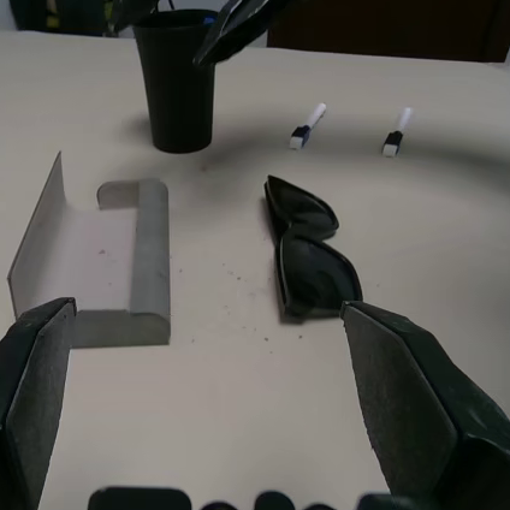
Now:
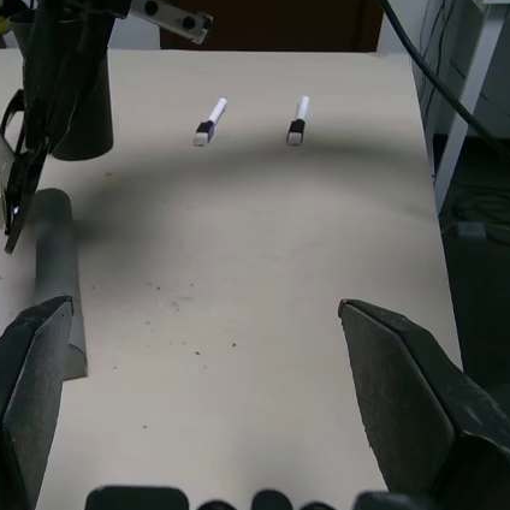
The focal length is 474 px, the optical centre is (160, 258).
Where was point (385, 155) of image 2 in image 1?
[483, 174]
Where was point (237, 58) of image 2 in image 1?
[344, 60]
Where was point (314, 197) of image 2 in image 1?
[400, 210]
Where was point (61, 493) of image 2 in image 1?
[141, 433]
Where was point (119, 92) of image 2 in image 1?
[222, 88]
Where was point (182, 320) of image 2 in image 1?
[257, 308]
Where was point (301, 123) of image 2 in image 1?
[399, 135]
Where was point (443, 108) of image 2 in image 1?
out of view
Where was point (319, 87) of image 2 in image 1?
[427, 96]
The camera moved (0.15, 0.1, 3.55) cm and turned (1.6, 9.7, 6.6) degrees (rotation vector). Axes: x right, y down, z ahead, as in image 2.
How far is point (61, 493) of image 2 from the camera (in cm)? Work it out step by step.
Match in image 1: (141, 433)
Lens distortion: small
Without the rotation = (141, 433) rotated by (-1.6, -9.7, -6.6) degrees = (81, 457)
Parallax in y = 457 − 493 = -36 px
Pixels from centre = 457 − 258 = 199 px
Depth = (focal length × move down − pixels from centre × move ahead) / parallax = (474 × 0.1 − 199 × 3.55) / (-36) = (47.4 − 706.45) / (-36) = -659.05 / (-36) = 18.3 cm
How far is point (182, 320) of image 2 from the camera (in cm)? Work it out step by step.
Match in image 1: (257, 308)
Lens distortion: small
Without the rotation = (257, 308) rotated by (-1.6, -9.7, -6.6) degrees = (182, 314)
Parallax in y = 314 − 320 = -6 px, too small to triangulate
Depth ≈ 24.7 cm
